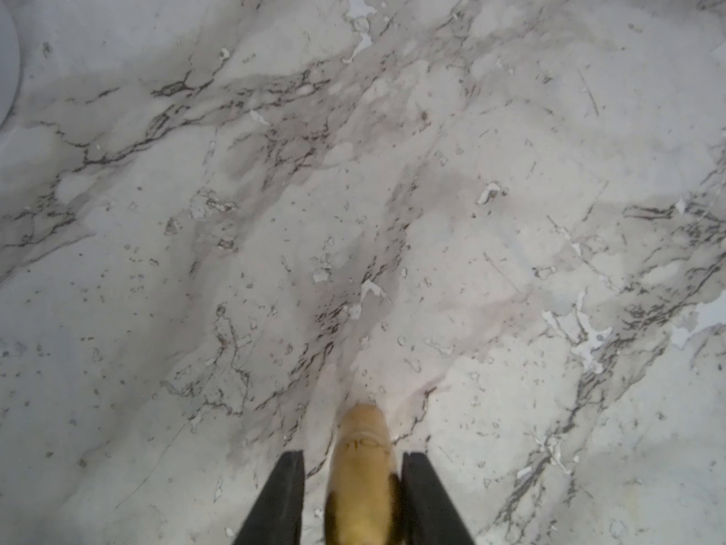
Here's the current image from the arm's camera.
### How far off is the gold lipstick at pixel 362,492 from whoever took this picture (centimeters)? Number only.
8.5

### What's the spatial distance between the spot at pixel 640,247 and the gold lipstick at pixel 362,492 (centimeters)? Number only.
14.4

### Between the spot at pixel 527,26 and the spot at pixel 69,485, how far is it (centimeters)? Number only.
24.4

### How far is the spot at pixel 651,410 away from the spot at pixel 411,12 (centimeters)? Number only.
17.8

